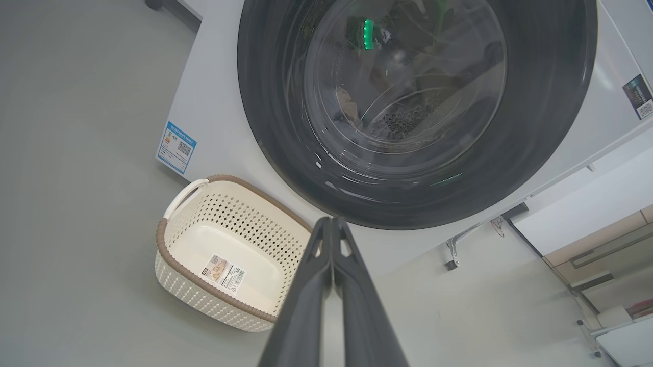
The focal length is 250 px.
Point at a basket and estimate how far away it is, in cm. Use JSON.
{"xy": [232, 237], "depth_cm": 57.6}
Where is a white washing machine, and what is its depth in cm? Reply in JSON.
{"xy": [402, 112], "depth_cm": 43.6}
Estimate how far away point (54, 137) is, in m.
0.461
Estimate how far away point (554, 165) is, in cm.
39.2
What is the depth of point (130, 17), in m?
0.819
